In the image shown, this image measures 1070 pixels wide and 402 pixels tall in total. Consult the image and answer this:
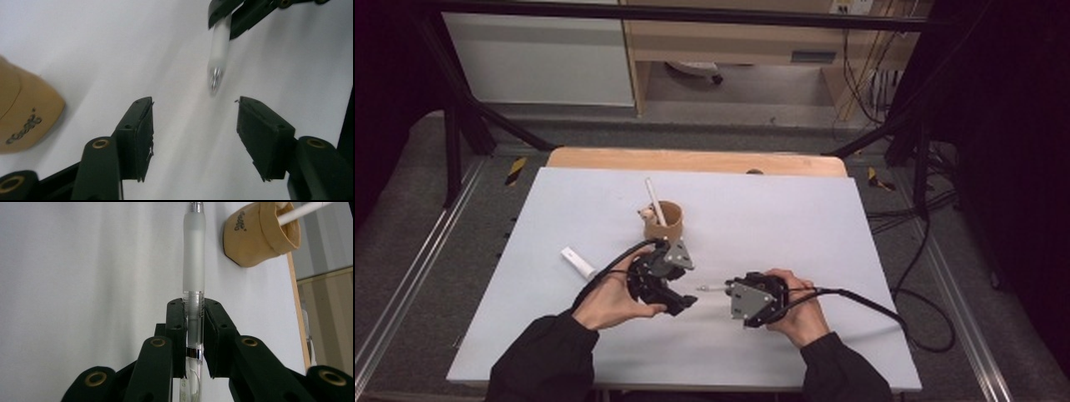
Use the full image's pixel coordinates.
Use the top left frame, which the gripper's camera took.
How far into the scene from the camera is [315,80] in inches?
7.68

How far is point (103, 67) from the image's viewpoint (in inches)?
8.45

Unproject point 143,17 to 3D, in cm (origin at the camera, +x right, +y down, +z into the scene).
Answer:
(-4.3, -10.7, 23.2)

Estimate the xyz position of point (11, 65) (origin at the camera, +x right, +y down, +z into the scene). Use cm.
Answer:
(-13.7, -2.8, 14.9)

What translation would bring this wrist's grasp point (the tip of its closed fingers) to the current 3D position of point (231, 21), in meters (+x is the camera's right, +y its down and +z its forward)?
(0.033, -0.069, 0.026)

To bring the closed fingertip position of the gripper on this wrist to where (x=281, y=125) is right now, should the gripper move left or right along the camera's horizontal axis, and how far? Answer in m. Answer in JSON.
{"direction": "right", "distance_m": 0.032}

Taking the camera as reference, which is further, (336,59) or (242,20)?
(336,59)

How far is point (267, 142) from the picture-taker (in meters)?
0.074

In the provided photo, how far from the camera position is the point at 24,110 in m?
0.154

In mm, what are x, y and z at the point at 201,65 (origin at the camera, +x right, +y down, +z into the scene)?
(29, -40, 208)

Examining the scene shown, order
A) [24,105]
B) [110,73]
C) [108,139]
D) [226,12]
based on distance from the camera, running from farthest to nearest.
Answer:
[110,73]
[24,105]
[226,12]
[108,139]

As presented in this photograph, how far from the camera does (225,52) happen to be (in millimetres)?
115

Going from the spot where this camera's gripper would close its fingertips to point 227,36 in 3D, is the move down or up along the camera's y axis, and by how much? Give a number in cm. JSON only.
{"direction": "up", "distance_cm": 5.2}

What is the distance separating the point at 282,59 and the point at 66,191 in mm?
227

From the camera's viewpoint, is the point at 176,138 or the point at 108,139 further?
the point at 176,138

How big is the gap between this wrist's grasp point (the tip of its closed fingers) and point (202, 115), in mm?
81

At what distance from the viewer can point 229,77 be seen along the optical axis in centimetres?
20.2

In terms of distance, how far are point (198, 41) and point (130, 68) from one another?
3.42 inches

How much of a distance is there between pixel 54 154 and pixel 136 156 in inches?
6.51

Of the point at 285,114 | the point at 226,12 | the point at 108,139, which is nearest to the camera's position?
the point at 108,139

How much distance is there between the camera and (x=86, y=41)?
226mm

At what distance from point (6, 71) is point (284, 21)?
28.3cm

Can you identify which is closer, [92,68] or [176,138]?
[176,138]

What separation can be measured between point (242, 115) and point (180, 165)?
0.350 ft

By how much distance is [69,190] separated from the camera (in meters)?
0.062

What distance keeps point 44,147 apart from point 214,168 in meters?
0.180

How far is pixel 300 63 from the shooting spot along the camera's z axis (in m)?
0.201
